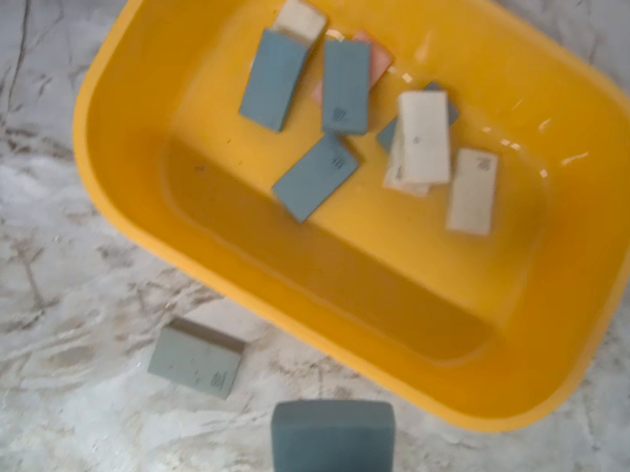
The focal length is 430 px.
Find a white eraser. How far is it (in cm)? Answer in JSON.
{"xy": [472, 190], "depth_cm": 24.0}
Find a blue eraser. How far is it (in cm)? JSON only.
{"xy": [278, 63], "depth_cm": 22.2}
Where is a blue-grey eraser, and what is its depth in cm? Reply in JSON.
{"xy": [346, 55], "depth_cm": 22.5}
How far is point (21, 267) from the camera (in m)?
0.231
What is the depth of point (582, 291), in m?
0.209
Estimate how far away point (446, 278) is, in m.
0.245
